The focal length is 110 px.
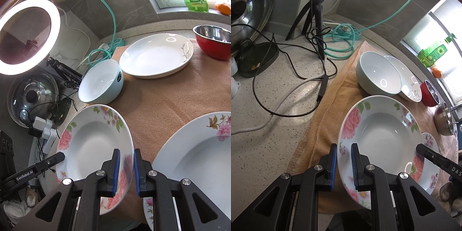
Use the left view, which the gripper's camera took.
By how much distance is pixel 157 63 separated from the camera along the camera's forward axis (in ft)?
0.714

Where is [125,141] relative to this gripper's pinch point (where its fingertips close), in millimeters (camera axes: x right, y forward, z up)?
(-2, 10, 14)

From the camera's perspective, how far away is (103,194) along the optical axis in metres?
0.063

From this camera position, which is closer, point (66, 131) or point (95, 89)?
point (66, 131)

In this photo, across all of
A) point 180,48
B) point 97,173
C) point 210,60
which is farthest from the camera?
point 180,48

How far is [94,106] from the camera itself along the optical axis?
177 millimetres

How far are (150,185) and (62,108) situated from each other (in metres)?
0.481

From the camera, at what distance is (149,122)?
178mm

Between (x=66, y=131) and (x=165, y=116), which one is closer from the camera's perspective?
(x=165, y=116)

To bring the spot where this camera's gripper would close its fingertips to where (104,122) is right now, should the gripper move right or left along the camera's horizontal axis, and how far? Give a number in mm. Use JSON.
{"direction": "left", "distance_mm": 32}

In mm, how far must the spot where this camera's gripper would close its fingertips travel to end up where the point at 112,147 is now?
39

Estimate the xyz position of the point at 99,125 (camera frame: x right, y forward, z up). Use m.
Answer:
(-0.027, 0.183, -0.017)

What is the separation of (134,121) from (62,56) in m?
0.447

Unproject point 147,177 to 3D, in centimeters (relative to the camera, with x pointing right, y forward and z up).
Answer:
(2.3, 7.0, -4.6)

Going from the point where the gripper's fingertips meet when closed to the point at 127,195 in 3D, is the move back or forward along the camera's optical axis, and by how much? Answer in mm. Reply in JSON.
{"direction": "forward", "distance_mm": 21}

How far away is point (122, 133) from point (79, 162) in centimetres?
11.7

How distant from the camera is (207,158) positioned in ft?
0.319

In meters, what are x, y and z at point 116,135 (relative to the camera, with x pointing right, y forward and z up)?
(0.001, 0.155, -0.028)

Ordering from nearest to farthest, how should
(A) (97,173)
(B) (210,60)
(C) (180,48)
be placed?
(A) (97,173), (B) (210,60), (C) (180,48)

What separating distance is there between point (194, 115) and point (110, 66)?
19.1 centimetres

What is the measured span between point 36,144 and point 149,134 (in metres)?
0.621

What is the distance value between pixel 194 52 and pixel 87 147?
1.022 feet

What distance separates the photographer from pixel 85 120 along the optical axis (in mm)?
198

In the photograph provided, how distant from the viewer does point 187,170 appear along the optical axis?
105mm

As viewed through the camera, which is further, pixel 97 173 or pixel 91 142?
pixel 91 142

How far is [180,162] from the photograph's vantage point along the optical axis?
0.362 ft

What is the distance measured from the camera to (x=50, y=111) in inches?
19.72
